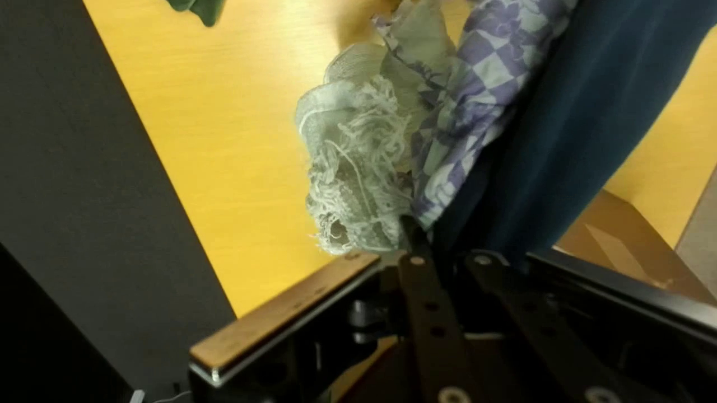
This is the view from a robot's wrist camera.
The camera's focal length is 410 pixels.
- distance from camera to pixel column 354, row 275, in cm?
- 11.8 cm
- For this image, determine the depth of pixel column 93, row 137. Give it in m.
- 1.521 m
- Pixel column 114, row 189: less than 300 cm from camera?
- yes
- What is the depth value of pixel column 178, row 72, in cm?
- 57.6 cm
